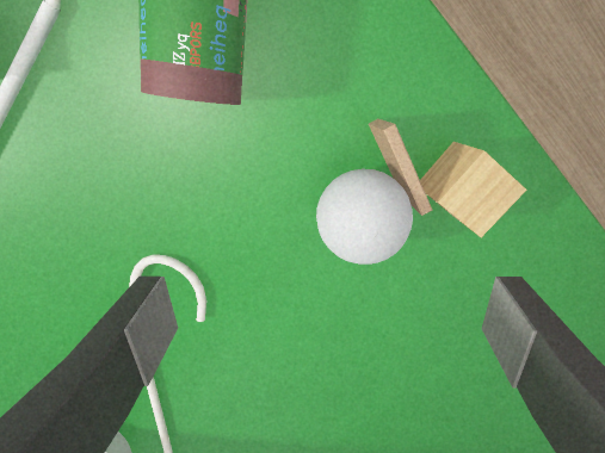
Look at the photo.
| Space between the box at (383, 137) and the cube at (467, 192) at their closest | 0.5 centimetres |
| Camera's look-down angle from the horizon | 68° |
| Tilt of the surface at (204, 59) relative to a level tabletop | 25° |
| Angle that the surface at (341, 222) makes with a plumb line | 52° |
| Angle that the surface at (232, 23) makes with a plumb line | 33° |
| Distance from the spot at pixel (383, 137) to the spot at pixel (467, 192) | 5.8 centimetres |
